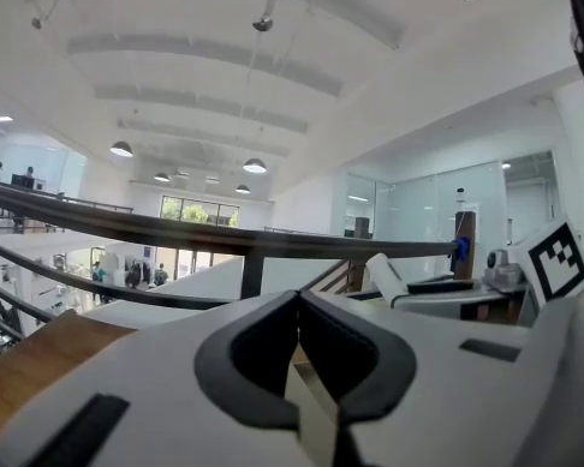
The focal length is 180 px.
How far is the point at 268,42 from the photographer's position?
72.37 inches

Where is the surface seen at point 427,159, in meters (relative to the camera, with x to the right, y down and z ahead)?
(2.786, -1.438, 2.997)

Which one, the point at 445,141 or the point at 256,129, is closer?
the point at 445,141

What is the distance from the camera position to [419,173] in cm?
323.2

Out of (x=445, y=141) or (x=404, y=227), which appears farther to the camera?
(x=404, y=227)

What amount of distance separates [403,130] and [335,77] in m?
1.810

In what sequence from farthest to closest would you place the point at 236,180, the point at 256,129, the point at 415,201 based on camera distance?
1. the point at 236,180
2. the point at 256,129
3. the point at 415,201

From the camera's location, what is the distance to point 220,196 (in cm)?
605.7

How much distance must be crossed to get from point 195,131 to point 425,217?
6295 millimetres

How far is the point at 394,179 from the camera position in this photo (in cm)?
380.4

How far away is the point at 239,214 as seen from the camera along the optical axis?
6.208 metres

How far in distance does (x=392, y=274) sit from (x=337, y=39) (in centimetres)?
318.0

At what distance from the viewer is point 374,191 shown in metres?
4.107

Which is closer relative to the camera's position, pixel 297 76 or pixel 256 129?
pixel 297 76

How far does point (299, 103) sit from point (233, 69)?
1.568 meters

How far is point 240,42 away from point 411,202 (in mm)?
4496

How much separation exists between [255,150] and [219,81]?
2.446 m

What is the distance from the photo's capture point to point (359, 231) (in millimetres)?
2487

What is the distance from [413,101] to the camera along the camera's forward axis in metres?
1.525

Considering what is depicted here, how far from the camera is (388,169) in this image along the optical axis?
12.523 feet

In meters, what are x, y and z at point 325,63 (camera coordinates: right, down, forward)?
(0.551, -2.764, 2.165)

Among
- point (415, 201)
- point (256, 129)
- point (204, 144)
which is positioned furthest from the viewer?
point (204, 144)

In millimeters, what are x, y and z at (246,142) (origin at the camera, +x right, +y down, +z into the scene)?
(-1375, -2723, 4928)
